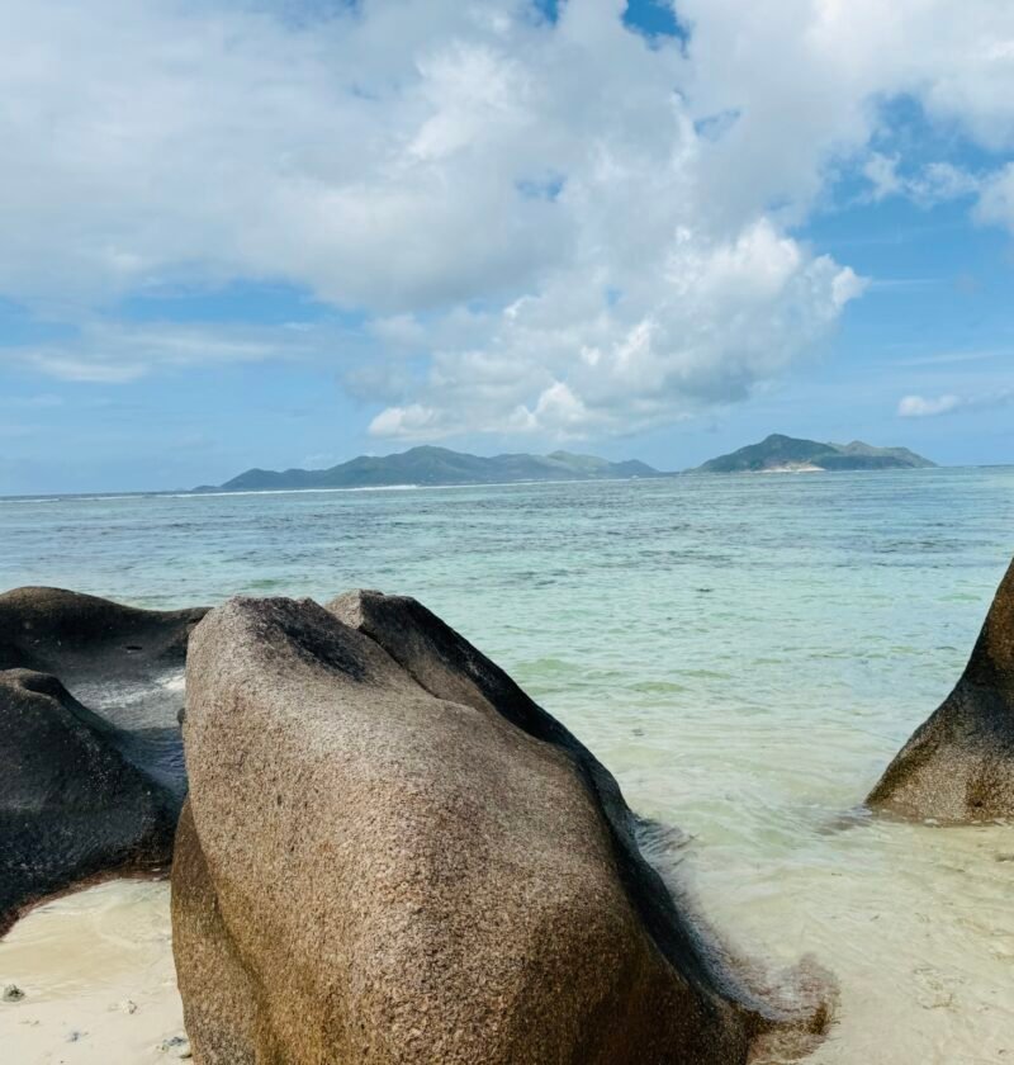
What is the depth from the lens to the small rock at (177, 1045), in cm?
380.3
